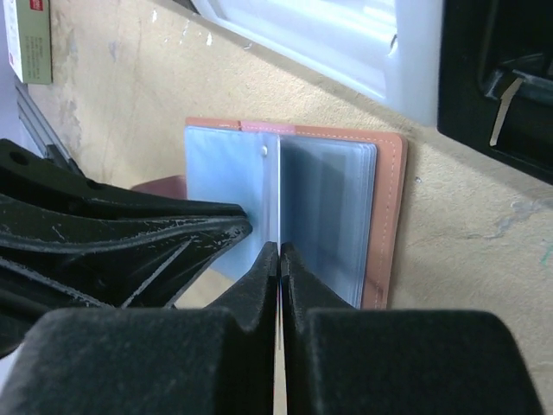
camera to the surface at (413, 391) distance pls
Around 3.0 cm
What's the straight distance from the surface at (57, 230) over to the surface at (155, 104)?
Around 16.5 cm
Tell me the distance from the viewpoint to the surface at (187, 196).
Around 25.6 cm
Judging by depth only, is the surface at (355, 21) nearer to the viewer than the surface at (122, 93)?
Yes
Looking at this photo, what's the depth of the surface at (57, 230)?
Around 13.1 cm
